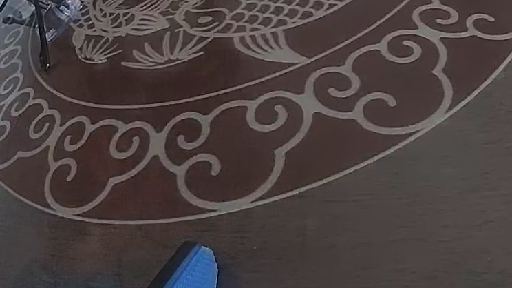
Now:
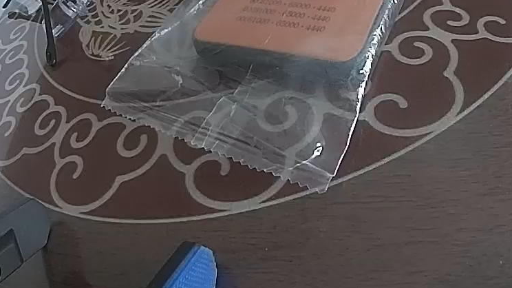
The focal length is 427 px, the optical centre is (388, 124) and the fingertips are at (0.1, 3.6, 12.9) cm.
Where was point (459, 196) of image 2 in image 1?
[446, 193]
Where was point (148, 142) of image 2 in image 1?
[141, 144]
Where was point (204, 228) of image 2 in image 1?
[195, 228]
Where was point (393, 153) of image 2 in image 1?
[382, 151]
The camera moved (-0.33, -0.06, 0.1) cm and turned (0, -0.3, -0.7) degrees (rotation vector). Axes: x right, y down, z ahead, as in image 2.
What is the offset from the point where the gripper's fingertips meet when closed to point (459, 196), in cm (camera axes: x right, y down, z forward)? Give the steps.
In image 1: (446, 193)
Lens distortion: small
Corrected for the turn = (446, 193) rotated by (0, 0.3, 0.7) degrees = (447, 194)
Disparity in x = 447 - 459 = -12 px
Pixels from centre = 447 - 388 = 59 px
Depth = (focal length * move right - pixels from centre * move ahead) / disparity = (427 * (-0.33) - 59 * 0.1) / (-12) = (-140.91 - 5.9) / (-12) = -146.81 / (-12) = 12.2 cm
Right of the camera = (x - centre x) * depth / focal length = (459 - 388) * 12.2 / 427 = 2.0 cm
Down from the camera = (y - centre y) * depth / focal length = (196 - 124) * 12.2 / 427 = 2.1 cm
From the fingertips = (right, down, depth) - fingertips = (2.0, 2.1, 12.2) - (0.1, 3.6, 12.9) = (1.9, -1.5, -0.7) cm
Would closing now pinch that exact spot? maybe
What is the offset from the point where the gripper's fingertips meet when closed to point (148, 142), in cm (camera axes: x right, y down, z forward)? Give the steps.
In image 1: (141, 144)
Lens distortion: too large to triangulate
Depth ≈ 14.1 cm
Right of the camera ≈ -8.9 cm
Down from the camera ≈ 0.7 cm
From the fingertips = (right, down, depth) - fingertips = (-8.9, 0.7, 14.1) - (0.1, 3.6, 12.9) = (-9.0, -2.9, 1.2) cm
Would closing now pinch that exact spot? no
